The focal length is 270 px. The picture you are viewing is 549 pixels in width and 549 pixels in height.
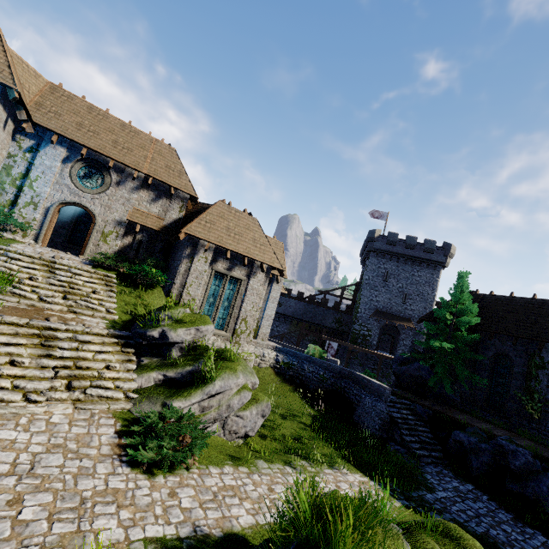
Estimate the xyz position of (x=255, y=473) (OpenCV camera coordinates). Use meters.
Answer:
(-0.57, 5.83, 8.06)

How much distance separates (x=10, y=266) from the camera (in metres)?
10.6

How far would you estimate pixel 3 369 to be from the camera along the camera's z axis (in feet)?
23.5

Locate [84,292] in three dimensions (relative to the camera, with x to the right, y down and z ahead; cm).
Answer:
(-819, 76, 1184)

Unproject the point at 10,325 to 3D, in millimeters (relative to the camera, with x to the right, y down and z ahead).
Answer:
(-7958, 1540, 8281)

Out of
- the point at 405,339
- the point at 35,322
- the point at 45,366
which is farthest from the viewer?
the point at 405,339

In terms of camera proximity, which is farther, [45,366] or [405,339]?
[405,339]

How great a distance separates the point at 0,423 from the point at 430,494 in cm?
1389

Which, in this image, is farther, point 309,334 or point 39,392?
point 309,334

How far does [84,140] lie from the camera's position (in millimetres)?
15148

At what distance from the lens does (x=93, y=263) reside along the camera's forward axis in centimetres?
1451

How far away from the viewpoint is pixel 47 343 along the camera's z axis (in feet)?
27.4

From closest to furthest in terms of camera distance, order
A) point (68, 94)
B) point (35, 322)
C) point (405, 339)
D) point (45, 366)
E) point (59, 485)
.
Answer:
point (59, 485)
point (45, 366)
point (35, 322)
point (68, 94)
point (405, 339)

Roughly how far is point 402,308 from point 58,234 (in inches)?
1542

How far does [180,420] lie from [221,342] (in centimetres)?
907

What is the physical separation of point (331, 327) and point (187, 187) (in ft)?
101

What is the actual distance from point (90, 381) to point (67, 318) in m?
3.08

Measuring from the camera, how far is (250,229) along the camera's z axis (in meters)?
18.8

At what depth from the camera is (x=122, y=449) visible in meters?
6.91

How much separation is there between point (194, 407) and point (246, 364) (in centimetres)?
305

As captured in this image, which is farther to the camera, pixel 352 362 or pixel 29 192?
pixel 352 362

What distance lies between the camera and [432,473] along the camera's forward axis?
488 inches

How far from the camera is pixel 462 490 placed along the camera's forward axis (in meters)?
11.6
